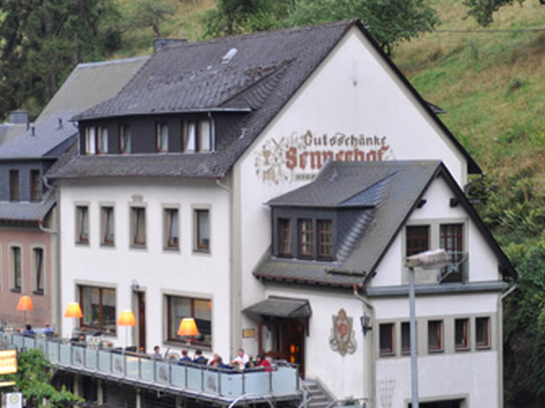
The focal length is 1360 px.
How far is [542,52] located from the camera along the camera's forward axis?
197ft

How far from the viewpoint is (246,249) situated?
39.6 meters

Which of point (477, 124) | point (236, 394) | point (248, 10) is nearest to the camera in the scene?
point (236, 394)

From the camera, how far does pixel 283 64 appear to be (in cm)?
4184

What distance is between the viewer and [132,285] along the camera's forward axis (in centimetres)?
4343

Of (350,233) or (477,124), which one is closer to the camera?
(350,233)

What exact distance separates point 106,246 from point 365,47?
35.4ft

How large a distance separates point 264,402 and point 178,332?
5877mm

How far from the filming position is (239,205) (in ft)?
129

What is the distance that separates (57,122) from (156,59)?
4675 mm

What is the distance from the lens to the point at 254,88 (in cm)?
4148

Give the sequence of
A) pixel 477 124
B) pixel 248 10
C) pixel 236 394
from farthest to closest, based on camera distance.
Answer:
pixel 248 10 > pixel 477 124 > pixel 236 394

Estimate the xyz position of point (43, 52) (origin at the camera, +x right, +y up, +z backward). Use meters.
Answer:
(-13.44, 8.87, -79.32)

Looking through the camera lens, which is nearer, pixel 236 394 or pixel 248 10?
pixel 236 394

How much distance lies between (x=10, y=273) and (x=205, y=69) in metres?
11.0

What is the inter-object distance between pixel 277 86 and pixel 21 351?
37.0ft

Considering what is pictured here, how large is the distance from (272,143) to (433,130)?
232 inches

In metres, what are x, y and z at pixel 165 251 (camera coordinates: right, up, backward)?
(-3.34, -1.47, -42.10)

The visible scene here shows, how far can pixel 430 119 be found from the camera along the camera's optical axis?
4273 cm

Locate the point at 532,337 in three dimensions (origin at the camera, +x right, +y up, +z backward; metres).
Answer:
(7.61, -3.91, -39.97)

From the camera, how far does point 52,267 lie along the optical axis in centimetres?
4692

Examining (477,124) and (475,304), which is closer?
(475,304)

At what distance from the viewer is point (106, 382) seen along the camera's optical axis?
1679 inches
